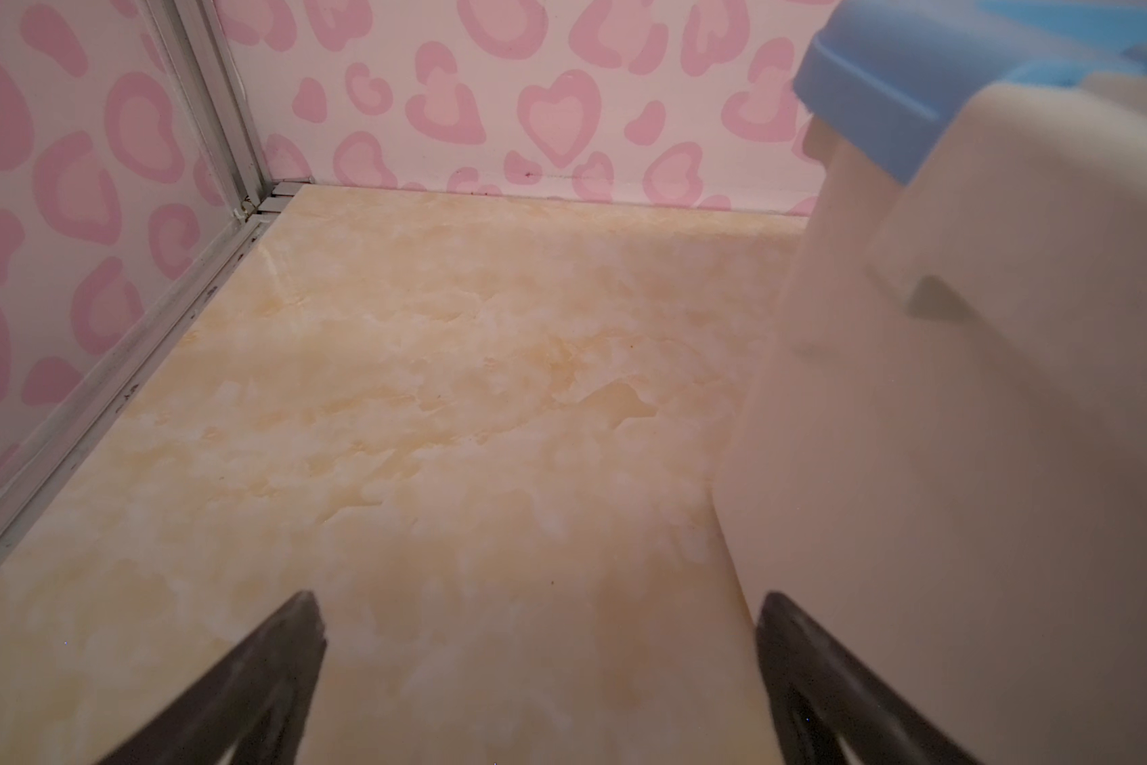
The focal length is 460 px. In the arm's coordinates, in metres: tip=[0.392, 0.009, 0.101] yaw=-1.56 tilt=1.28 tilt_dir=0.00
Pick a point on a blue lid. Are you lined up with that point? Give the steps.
Blue lid: at (911, 46)
Going straight down, the gripper lands at: (516, 723)
Offset right in the picture ≈ 0.066 m
Offset up in the picture ≈ 0.064 m
Picture right, in the arm's axes = (cos(yaw), sin(yaw)) = (cos(-1.56), sin(-1.56)) = (0.011, -1.000)
Picture up, in the arm's axes = (-sin(yaw), cos(yaw)) = (1.000, 0.011)
Move = offset right · picture right + offset up · picture up = 0.066 · (0.011, -1.000) + 0.064 · (1.000, 0.011) = (0.065, -0.065) m
Goal = tip + move = (0.392, 0.009) + (0.065, -0.065) = (0.457, -0.056) m
Length of the move = √(0.065² + (-0.065)²) = 0.092 m
Lined up (within 0.02 m)? 0.092 ≥ 0.02, so no
